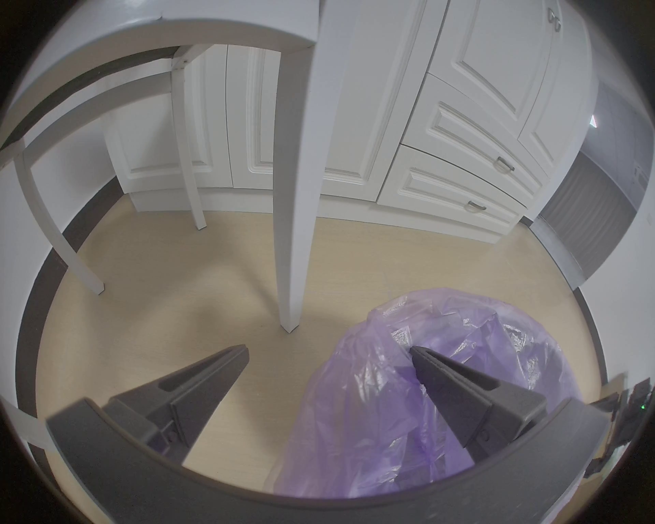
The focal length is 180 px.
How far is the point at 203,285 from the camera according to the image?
0.323 m

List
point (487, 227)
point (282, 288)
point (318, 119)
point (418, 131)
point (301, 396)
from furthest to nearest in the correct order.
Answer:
point (487, 227) → point (418, 131) → point (301, 396) → point (282, 288) → point (318, 119)

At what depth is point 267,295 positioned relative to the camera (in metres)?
0.342

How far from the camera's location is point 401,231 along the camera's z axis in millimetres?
581

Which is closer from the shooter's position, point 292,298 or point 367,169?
point 292,298

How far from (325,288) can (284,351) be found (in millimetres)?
157

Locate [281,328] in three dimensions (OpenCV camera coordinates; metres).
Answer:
(-0.084, 0.120, 0.306)

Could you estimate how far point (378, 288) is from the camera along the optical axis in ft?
1.339

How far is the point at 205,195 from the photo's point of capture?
16.61 inches

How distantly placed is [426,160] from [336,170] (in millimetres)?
243

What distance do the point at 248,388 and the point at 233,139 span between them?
49.1 centimetres

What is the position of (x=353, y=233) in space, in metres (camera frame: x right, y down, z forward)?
(0.078, -0.088, 0.520)

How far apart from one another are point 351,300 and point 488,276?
23.27 inches

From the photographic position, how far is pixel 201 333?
264mm

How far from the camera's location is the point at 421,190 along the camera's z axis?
1.523ft

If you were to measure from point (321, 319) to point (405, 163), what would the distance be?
429 mm

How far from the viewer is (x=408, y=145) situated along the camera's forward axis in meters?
0.364

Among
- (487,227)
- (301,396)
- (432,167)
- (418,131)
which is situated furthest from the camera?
(487,227)

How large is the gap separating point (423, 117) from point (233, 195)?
524 millimetres

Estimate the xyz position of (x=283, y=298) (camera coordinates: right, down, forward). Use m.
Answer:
(-0.056, 0.045, 0.216)

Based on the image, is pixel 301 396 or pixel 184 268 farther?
pixel 184 268

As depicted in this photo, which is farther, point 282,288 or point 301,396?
point 301,396

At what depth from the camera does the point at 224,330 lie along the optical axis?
280 mm
